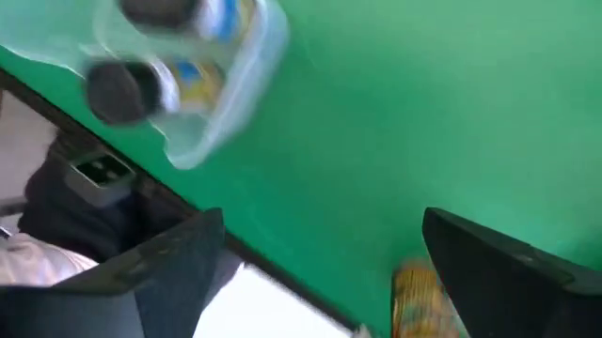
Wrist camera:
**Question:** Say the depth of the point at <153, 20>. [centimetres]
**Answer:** Somewhere near 17.5 cm.

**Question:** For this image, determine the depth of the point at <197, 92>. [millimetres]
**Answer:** 221 mm, roughly.

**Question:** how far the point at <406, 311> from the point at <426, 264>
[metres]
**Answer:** I'd say 0.053 m.

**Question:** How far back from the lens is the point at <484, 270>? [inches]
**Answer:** 3.2 in.

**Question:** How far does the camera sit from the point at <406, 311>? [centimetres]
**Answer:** 24.6 cm.

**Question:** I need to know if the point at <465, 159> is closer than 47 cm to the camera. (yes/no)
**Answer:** Yes

